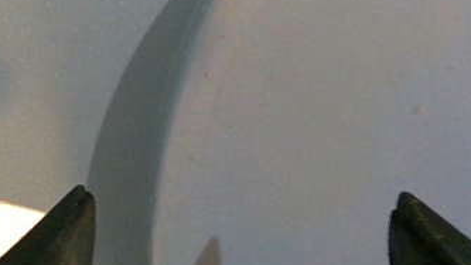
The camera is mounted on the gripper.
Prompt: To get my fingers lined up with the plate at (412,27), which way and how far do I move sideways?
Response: 60 mm to the right

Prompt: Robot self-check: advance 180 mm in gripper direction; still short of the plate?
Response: no

